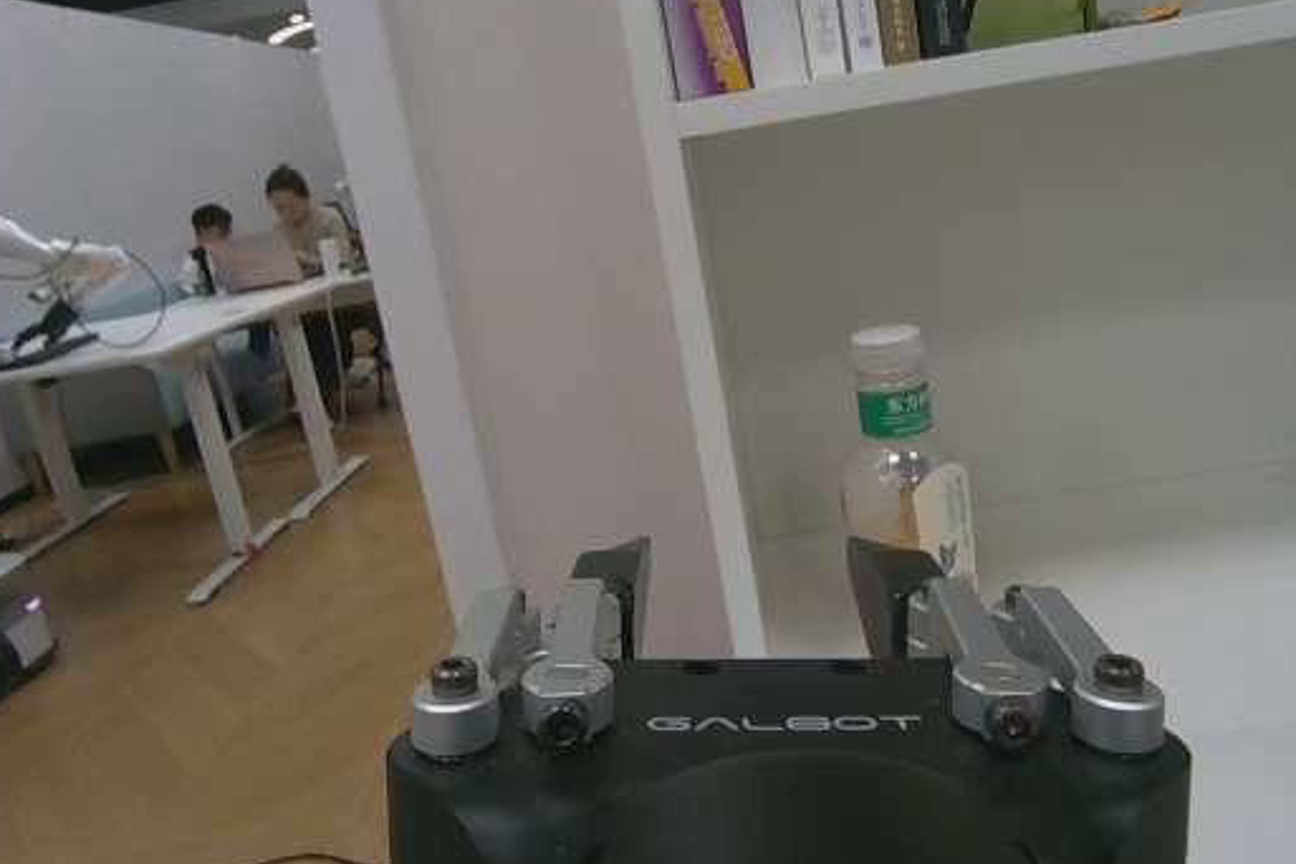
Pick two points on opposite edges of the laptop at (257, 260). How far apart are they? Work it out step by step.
Real size ≈ 34.9 cm
Opposite edges: (213, 268), (293, 255)
Size in pixels = sqrt((293 - 213)^2 + (268 - 255)^2) = 81 px
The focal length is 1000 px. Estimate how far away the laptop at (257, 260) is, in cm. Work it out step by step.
Distance = focal length * real size / size in pixels = 1000 * 34.9 / 81 = 430.9 cm
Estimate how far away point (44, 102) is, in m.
4.402
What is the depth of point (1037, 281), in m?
0.756
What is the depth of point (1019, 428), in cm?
78.3
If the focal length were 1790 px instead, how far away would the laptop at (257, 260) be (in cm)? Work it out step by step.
Distance = focal length * real size / size in pixels = 1790 * 34.9 / 81 = 771.2 cm
